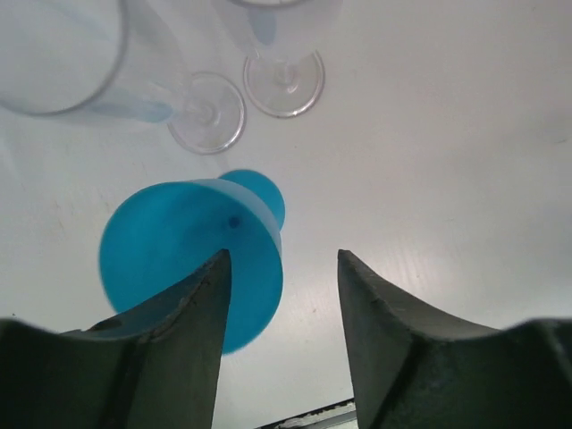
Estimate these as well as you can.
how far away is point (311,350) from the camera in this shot 33.9 cm
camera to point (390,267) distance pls 32.6 cm
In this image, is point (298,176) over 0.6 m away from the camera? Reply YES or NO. NO
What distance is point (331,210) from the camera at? 31.8 cm
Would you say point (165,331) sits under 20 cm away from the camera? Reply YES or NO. YES
